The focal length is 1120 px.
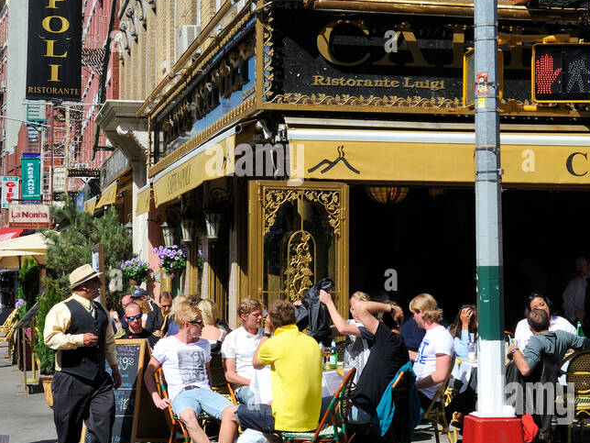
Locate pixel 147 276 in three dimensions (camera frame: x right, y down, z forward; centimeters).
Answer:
(-229, 85, 1727)

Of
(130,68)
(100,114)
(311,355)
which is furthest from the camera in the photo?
(130,68)

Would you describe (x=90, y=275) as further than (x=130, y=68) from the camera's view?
No

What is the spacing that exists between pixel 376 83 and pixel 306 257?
2072mm

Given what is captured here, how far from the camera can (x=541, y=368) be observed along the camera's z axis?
33.7 feet

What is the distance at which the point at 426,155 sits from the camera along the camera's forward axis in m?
12.2

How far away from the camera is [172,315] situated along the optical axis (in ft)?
38.9

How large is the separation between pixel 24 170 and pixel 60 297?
116 feet

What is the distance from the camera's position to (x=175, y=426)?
10.8 metres

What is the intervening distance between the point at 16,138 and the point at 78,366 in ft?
214

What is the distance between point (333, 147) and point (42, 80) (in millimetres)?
20050

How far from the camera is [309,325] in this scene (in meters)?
11.2

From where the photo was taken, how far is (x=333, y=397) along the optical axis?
362 inches

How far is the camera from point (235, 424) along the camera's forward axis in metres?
9.42

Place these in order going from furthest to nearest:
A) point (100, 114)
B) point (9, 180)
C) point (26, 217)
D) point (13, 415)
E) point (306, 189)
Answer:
1. point (9, 180)
2. point (26, 217)
3. point (100, 114)
4. point (13, 415)
5. point (306, 189)

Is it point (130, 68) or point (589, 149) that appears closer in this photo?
point (589, 149)

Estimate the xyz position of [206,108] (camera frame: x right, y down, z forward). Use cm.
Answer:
(-129, -165, 1632)

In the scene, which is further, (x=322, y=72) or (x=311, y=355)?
(x=322, y=72)

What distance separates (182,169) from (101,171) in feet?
62.3

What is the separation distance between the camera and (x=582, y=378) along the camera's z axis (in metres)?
10.6

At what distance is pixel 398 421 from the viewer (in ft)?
31.3

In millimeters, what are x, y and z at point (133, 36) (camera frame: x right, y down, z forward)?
(-4075, -4664, 28008)

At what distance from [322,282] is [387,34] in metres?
2.87
